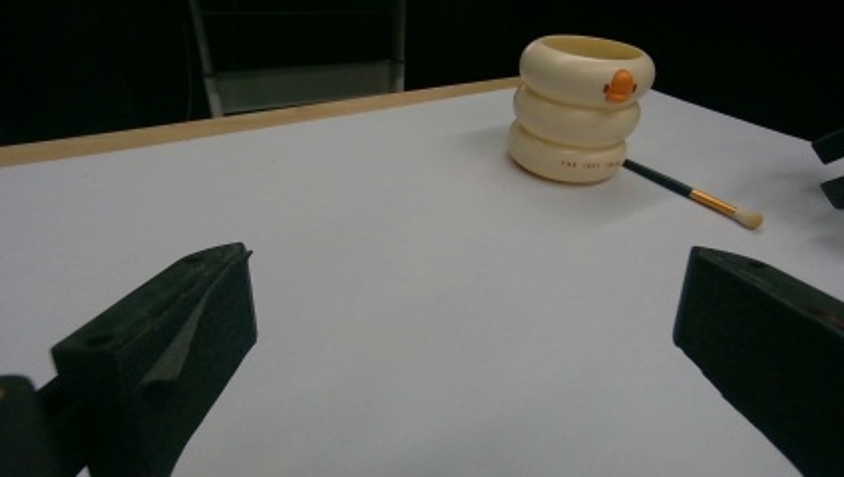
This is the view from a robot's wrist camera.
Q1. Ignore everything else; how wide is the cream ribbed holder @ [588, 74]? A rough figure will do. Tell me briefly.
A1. The width across the cream ribbed holder @ [588, 74] works out to 10 cm.

